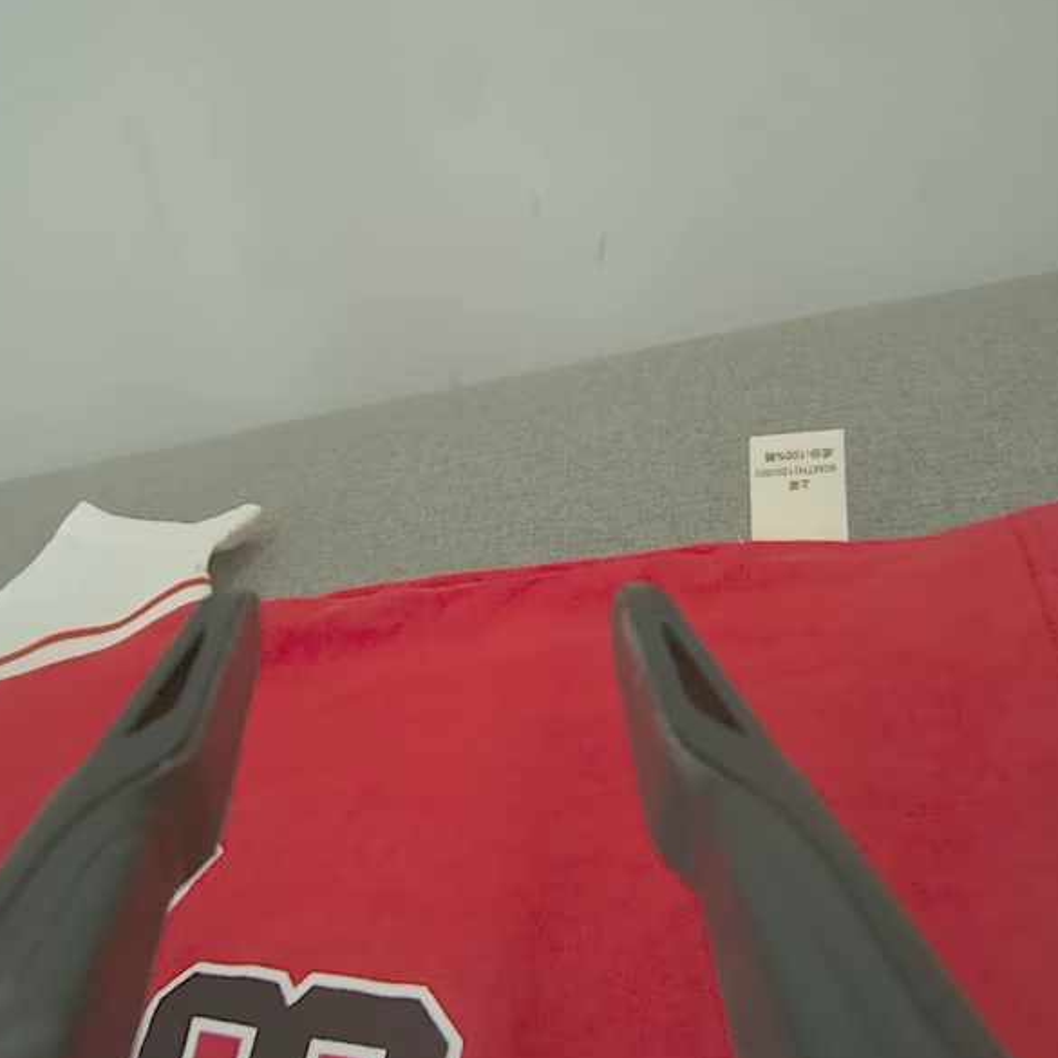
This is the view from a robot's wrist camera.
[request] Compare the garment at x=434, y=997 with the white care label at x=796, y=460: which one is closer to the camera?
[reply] The garment
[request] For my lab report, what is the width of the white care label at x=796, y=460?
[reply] Approx. 2.5 cm
